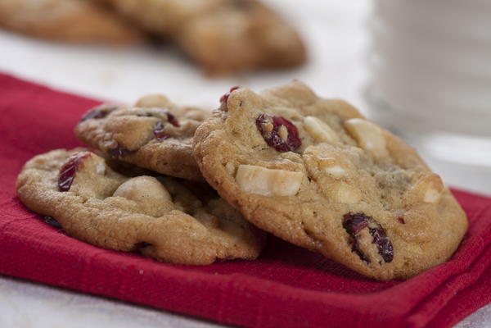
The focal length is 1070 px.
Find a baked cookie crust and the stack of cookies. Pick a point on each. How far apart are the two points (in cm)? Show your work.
Baked cookie crust: at (329, 182), depth ≈ 26.8 cm
Stack of cookies: at (250, 183), depth ≈ 25.8 cm
Gap across the image ≈ 2.0 cm
Depth gap = 26.8 - 25.8 = 1.0 cm
Total distance = √(gap across the image² + depth gap²) = √(2.0² + 1.0²) = 2.2 cm
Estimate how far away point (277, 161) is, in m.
0.27
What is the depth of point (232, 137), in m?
0.27
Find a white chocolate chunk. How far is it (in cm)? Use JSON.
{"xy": [268, 180], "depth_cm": 25.9}
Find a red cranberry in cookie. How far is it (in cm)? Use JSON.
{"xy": [278, 133], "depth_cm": 27.3}
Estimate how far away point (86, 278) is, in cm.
25.2
